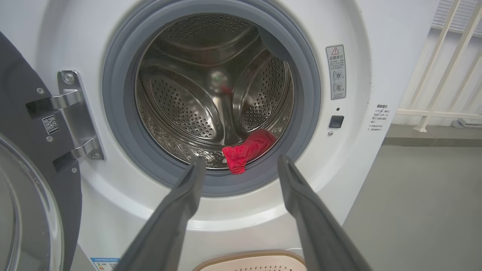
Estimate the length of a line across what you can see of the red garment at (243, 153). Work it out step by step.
Actual span ~ 11.5 cm
Endpoints: (227, 163), (275, 137)
Span in the image = sqrt((275 - 227)**2 + (163 - 137)**2) = 55 px
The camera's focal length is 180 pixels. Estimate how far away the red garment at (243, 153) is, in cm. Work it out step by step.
Depth = focal length * actual span / span in the image = 180 * 11.5 / 55 = 37.6 cm
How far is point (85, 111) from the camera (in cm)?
25.0
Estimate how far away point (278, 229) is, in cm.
39.5
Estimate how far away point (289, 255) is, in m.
0.41
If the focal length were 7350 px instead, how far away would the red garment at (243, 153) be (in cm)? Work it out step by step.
Depth = focal length * actual span / span in the image = 7350 * 11.5 / 55 = 1536.8 cm
